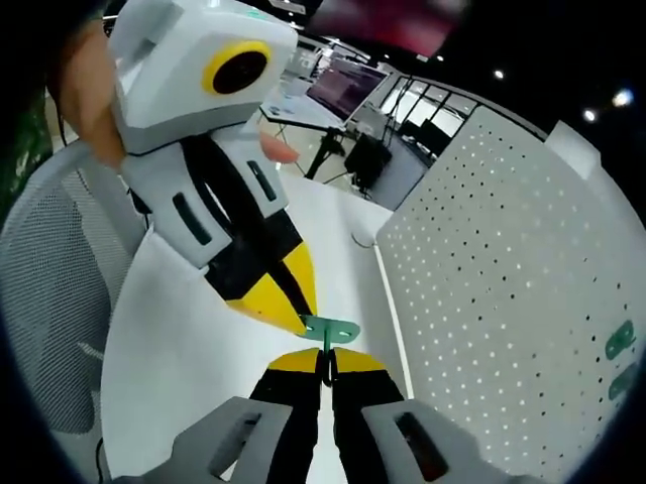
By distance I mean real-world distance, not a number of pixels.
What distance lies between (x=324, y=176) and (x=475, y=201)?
7.202 ft

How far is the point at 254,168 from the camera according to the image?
0.111 m

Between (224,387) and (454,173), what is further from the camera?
(454,173)

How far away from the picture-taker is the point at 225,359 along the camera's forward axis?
0.198 metres

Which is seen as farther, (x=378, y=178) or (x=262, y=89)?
(x=378, y=178)

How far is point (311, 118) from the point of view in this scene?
55.1 cm

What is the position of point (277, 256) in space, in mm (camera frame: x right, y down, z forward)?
(-26, 4, 110)

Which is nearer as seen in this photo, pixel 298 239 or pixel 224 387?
pixel 298 239

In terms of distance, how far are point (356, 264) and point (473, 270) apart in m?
0.216

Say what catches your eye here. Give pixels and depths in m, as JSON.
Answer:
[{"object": "small green flat hook", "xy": [329, 330], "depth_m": 0.130}]

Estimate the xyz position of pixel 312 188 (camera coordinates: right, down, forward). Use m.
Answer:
(-0.034, -0.151, 0.505)

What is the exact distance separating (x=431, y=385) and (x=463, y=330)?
96 mm

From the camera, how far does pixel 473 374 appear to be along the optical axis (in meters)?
0.184

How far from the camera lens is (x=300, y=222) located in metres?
0.405

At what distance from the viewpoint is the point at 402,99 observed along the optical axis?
4.498 meters

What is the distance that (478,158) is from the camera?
0.243 metres

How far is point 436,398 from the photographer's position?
0.217m

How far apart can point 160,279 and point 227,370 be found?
142 mm
